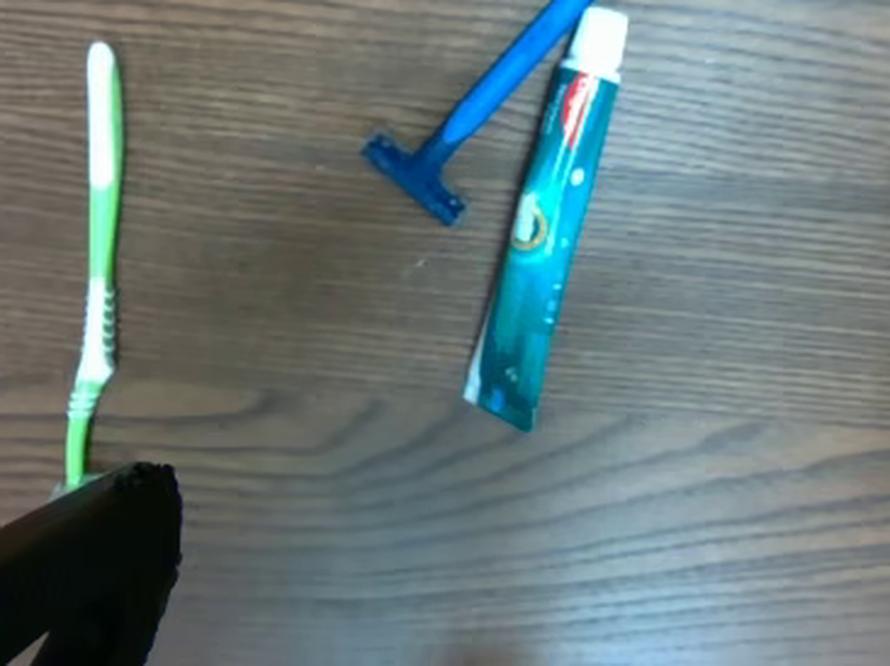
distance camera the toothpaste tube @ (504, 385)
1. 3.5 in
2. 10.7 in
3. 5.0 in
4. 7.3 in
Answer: 2.
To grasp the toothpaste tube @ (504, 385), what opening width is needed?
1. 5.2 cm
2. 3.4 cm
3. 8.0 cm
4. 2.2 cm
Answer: 4.
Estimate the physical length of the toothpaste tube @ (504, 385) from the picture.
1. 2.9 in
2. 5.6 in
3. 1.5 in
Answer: 2.
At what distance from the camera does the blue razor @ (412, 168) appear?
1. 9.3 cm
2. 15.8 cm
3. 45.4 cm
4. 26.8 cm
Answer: 4.
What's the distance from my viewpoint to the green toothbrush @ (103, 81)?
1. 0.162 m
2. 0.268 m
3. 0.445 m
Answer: 2.
